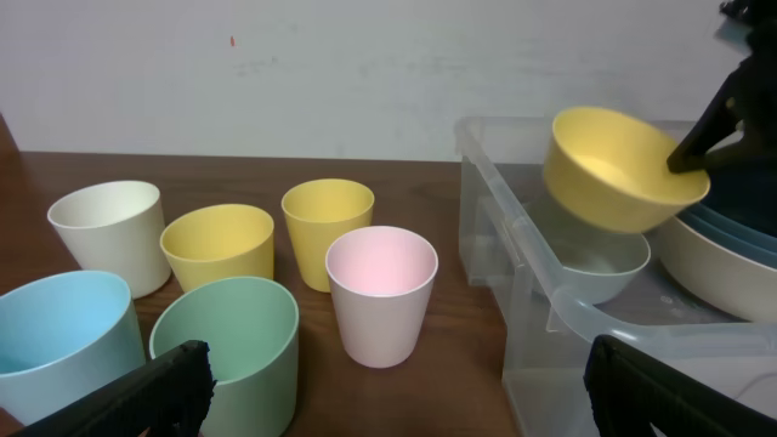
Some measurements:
### Give the true size of the pink cup at pixel (x=381, y=256) along its longest axis. I need it in millimetres. Just the number.
99

### What's the actual width across the pink cup at pixel (x=381, y=256) (millimetres)? Just the number.
64

### Of the mint cup at pixel (x=238, y=313) and the yellow bowl at pixel (x=622, y=145), which is a longer way from the camera?
yellow bowl

### Tell me how far it is between the mint cup at pixel (x=238, y=313) and the yellow bowl at pixel (x=622, y=145). I need it in millimetres. Just the number.
327

